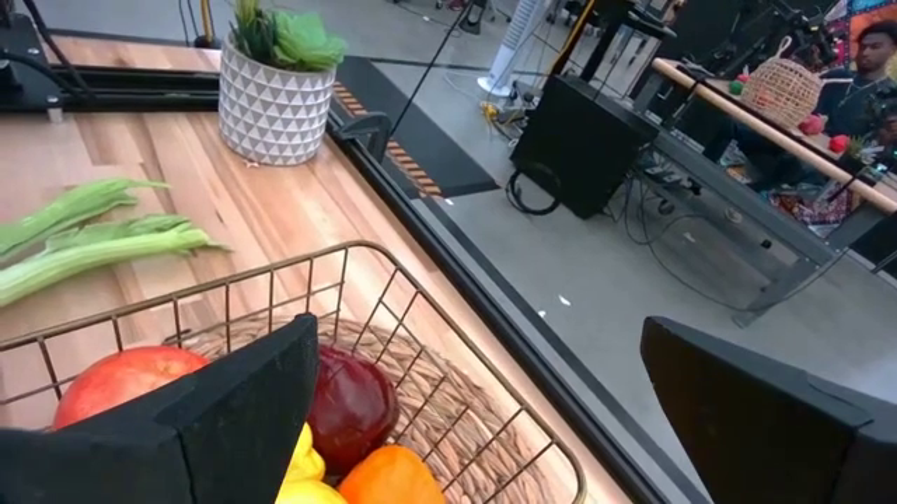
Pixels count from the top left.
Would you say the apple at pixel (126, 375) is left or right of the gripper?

Left.

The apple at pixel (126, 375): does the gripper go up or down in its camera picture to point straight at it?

Down.

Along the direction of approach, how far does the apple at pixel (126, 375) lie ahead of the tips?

76 mm.

